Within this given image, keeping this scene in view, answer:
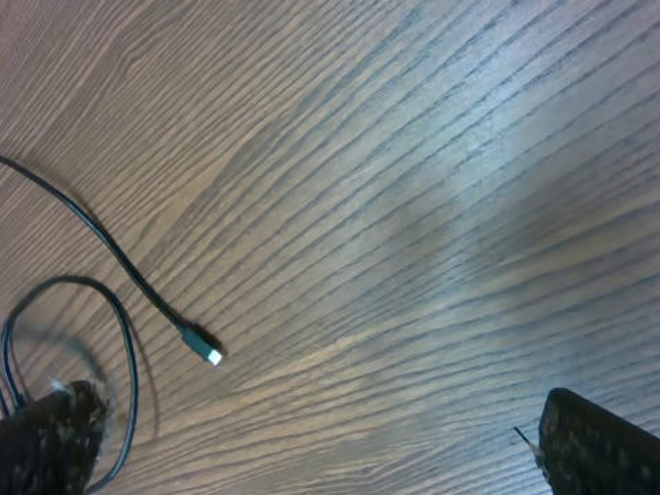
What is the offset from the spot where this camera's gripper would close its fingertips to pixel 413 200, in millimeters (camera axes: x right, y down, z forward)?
(41, -57, 121)

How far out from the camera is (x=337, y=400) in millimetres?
254

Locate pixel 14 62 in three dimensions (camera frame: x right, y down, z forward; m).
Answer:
(-0.217, -0.128, 0.303)

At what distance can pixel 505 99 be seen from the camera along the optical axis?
19.2 centimetres

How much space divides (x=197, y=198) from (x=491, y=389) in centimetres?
19.2

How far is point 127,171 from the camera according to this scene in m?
0.28

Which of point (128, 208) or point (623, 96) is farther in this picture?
point (128, 208)

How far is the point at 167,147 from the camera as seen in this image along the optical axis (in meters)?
0.27

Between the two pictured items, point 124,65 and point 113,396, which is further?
point 113,396

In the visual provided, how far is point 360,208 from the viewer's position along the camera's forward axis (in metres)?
0.23

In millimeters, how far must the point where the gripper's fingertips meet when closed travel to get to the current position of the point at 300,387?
174

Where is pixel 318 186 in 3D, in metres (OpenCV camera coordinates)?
(-0.006, -0.032, 0.233)

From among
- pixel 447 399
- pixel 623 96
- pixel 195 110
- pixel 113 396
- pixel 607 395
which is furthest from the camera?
pixel 113 396

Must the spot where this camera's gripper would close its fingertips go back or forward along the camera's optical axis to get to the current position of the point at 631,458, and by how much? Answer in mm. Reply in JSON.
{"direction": "back", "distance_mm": 26}

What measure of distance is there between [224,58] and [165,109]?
50 millimetres

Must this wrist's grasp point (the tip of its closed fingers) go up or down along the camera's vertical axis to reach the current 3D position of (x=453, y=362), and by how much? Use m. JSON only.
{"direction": "down", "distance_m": 0.023}

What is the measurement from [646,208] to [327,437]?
199 millimetres

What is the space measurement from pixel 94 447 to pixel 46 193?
11.11 inches

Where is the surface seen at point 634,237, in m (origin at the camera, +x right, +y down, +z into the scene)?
(0.126, -0.004, 0.183)

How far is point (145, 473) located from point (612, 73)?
380 mm

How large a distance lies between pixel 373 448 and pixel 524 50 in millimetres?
215

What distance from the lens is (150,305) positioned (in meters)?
0.30

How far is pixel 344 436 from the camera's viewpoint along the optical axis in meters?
0.26

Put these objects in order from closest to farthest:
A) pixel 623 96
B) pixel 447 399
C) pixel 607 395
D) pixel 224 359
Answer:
pixel 623 96, pixel 607 395, pixel 447 399, pixel 224 359

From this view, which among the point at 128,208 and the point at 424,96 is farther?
the point at 128,208

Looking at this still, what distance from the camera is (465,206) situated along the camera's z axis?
207mm

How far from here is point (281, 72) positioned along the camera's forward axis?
0.751 feet
